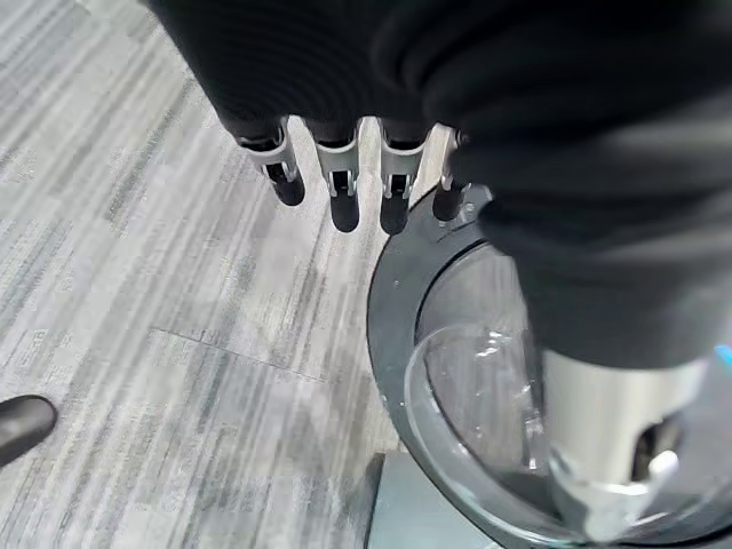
Q: Let me know whether pixel (217, 79) is farther from the camera than 100 millimeters. Return JSON.
A: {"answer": false}
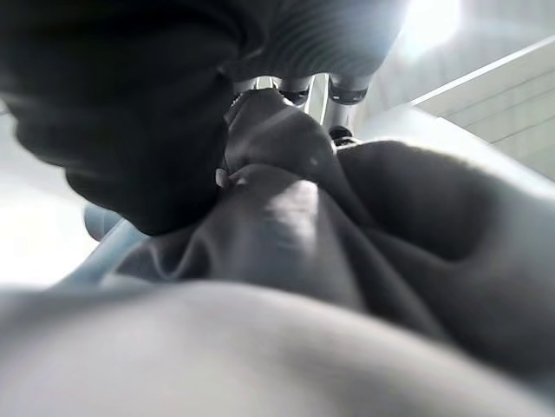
Q: Let me know whether pixel (453, 249) is farther from the camera than 30 millimeters. Return JSON.
A: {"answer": true}
